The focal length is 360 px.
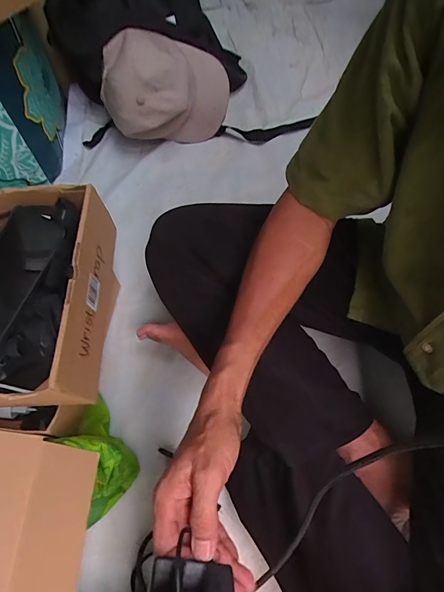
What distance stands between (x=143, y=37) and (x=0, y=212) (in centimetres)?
39.6

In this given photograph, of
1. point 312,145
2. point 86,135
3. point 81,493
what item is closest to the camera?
point 312,145

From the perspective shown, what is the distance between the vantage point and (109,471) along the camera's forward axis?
15.82 inches

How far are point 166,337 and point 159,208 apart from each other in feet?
1.041

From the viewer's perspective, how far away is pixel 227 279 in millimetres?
414

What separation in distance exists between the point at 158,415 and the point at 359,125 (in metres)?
0.442

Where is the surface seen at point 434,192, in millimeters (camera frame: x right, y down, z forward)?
(176, -85, 296)

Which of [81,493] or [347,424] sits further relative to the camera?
[347,424]

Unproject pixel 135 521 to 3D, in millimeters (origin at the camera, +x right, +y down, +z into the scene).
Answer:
(-115, 299, 472)

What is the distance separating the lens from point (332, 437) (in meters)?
0.433

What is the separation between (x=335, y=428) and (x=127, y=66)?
69.0cm

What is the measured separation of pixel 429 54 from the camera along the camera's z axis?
24.4cm

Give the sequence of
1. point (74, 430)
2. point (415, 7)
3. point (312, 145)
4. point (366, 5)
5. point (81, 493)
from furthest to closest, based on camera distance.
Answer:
point (366, 5) > point (74, 430) > point (81, 493) > point (312, 145) > point (415, 7)

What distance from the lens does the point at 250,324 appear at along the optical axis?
348 mm

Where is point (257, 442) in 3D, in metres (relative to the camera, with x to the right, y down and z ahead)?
(0.044, 0.183, 0.444)

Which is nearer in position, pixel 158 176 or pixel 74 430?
pixel 74 430

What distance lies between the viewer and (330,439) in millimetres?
431

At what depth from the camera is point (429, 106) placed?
0.263 meters

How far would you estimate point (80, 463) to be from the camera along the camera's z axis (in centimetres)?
40.9

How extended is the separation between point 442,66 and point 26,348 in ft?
1.561

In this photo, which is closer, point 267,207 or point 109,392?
point 267,207

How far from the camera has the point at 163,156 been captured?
0.755m

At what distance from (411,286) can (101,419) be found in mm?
431
